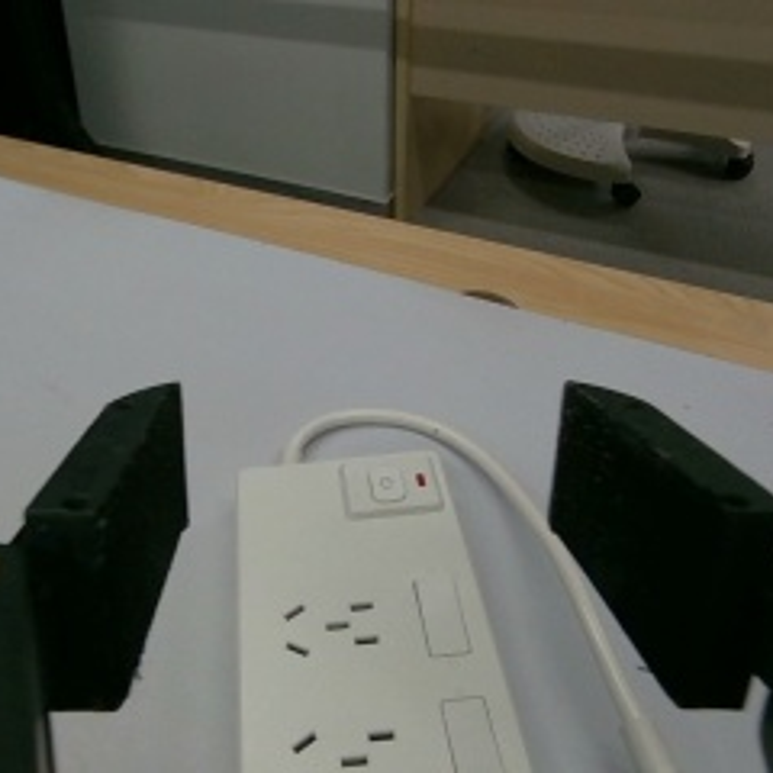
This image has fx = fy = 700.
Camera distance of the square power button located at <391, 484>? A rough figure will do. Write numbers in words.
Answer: Twenty-eight centimetres
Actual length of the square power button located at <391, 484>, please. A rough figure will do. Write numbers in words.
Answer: Four centimetres
